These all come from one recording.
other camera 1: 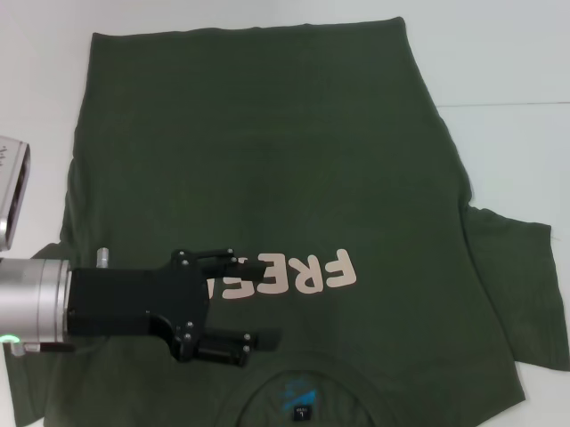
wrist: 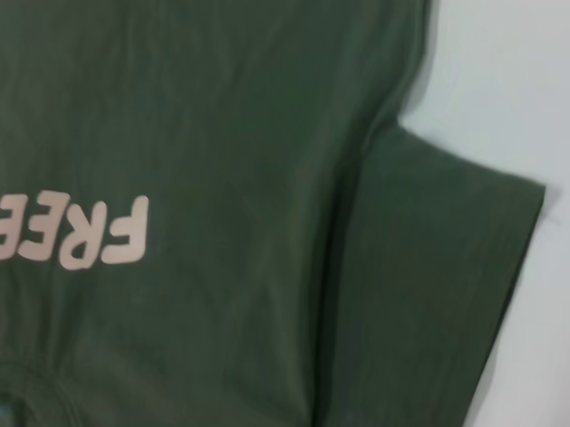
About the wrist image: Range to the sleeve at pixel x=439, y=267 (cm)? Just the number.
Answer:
29.0
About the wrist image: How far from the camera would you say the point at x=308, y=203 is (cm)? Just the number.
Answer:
33.1
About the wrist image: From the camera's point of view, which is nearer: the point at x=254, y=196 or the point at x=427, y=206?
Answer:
point at x=427, y=206
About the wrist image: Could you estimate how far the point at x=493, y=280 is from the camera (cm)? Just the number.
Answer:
27.7
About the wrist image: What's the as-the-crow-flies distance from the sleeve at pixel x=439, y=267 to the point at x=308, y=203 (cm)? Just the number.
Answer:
8.6
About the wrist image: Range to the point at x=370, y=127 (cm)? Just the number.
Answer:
33.6
